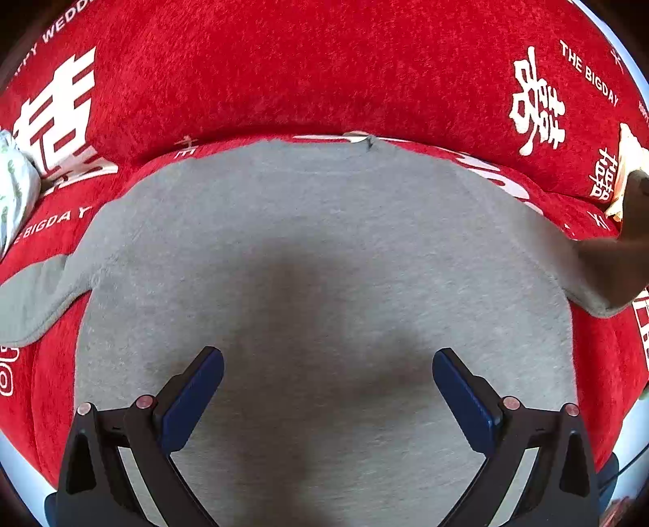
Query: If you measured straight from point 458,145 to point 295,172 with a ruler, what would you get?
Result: 0.271 m
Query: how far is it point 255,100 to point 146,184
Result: 0.164 m
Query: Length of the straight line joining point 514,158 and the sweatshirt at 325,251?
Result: 0.399 m
